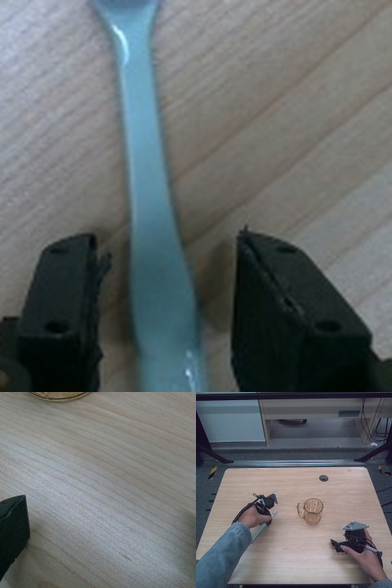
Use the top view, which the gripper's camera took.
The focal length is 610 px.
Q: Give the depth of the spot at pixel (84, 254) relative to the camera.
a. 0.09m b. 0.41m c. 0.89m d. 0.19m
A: a
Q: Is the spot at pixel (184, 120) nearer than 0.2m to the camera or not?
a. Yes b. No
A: a
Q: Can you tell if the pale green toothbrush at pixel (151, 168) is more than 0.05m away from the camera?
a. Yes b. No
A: a
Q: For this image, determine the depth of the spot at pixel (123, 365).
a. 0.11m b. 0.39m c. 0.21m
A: a
